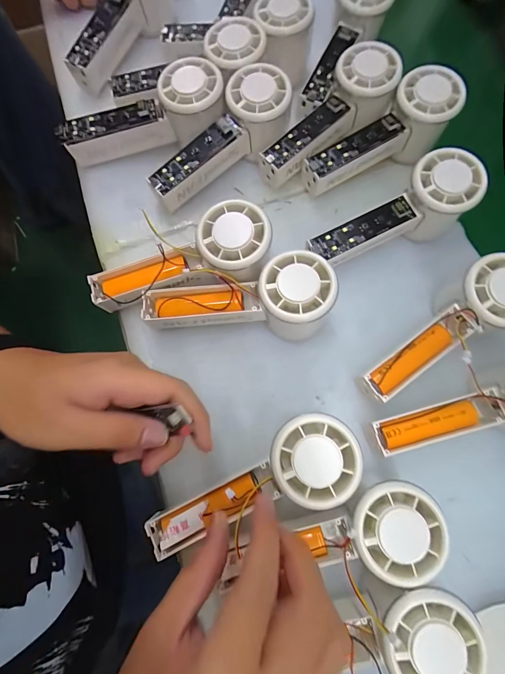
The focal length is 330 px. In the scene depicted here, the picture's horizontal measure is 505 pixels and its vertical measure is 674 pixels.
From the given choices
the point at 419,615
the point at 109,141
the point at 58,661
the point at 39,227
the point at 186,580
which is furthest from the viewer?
the point at 39,227

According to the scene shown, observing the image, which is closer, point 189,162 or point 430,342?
point 430,342

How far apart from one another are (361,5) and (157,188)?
278mm

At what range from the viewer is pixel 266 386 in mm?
278

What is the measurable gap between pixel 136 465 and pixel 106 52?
1.458 ft

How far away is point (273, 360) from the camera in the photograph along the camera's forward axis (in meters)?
0.28

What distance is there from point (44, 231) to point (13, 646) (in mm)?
1148

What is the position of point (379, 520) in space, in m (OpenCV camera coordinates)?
(0.079, 0.114, 0.203)

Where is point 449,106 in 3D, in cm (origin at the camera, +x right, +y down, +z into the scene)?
(17.3, -20.2, 28.7)

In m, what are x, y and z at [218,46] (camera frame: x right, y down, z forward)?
(-0.031, -0.265, 0.298)

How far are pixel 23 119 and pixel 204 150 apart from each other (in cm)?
66.2

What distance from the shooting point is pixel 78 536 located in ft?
1.00

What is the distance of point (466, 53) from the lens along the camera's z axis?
0.49m

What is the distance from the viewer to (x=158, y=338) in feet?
0.93

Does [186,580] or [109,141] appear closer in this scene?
[186,580]

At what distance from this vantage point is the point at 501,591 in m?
0.24

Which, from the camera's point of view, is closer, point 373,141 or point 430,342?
point 430,342

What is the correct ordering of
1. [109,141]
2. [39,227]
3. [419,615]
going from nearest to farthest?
[419,615] < [109,141] < [39,227]

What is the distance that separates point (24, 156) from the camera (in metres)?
0.79

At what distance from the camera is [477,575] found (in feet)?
0.79

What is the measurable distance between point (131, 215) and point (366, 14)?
0.31 m

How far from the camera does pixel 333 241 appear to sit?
0.28 m
